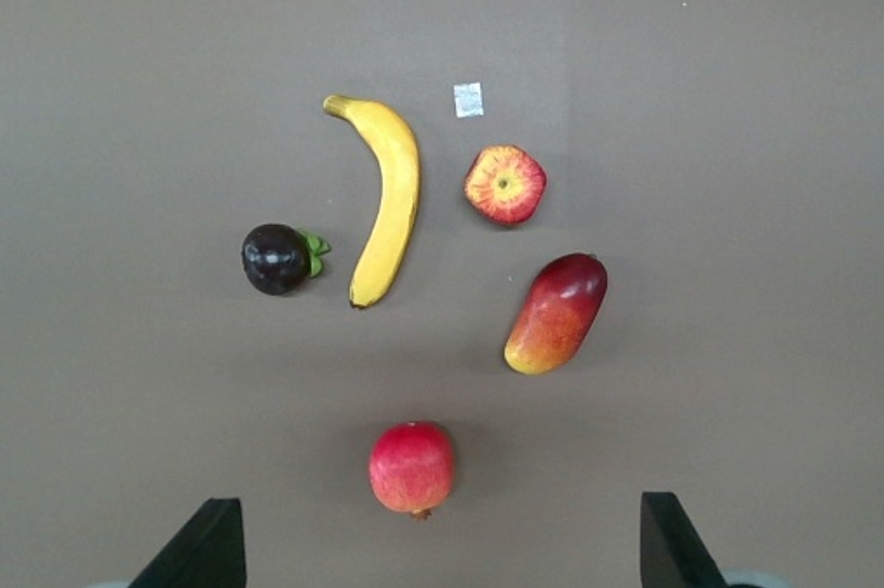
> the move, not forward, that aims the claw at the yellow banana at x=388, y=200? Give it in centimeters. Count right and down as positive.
-7.8, -7.3
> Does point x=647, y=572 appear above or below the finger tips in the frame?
below
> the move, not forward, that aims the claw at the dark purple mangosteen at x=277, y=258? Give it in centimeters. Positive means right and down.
-17.0, -2.4
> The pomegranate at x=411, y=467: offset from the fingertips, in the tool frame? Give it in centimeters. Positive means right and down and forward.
-5.8, 15.7, 40.8
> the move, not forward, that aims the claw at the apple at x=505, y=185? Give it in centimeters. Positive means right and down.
2.3, -8.6
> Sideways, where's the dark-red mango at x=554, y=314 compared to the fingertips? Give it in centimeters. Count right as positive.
6.6
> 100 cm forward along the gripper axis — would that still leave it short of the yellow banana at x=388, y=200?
no
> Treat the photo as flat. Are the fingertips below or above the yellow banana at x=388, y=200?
below
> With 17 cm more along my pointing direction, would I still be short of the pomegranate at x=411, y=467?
yes
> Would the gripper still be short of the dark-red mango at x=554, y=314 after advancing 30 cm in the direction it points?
yes
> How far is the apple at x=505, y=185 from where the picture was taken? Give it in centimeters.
56.4
